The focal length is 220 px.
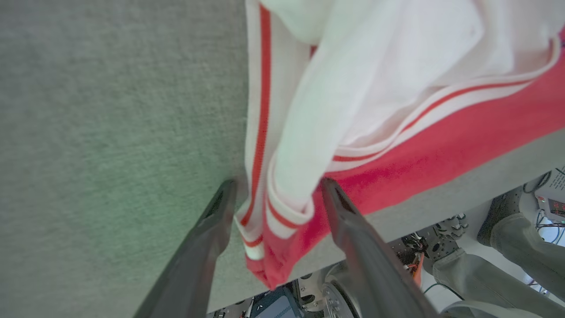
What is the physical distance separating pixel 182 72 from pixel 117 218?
7.8 cm

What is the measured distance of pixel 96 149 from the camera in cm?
8.8

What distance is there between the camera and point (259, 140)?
9.8cm

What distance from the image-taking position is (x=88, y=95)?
80 millimetres

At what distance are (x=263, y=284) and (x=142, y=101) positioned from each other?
0.448 feet

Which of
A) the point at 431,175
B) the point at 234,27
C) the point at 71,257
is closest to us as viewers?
the point at 234,27

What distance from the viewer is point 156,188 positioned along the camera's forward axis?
100 millimetres

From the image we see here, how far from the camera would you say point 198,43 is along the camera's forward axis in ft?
0.27

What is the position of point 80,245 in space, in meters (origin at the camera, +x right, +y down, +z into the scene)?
(-0.102, 0.048, 0.104)

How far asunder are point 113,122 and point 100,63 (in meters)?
0.02

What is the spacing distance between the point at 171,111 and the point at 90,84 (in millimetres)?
30

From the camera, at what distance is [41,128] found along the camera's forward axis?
8.0 centimetres

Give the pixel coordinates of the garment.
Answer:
(397,145)

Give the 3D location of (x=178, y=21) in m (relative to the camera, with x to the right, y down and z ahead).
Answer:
(-0.037, -0.047, 0.078)

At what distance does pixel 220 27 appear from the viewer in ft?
0.27

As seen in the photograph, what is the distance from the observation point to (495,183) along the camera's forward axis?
0.16m

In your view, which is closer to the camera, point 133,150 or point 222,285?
point 133,150
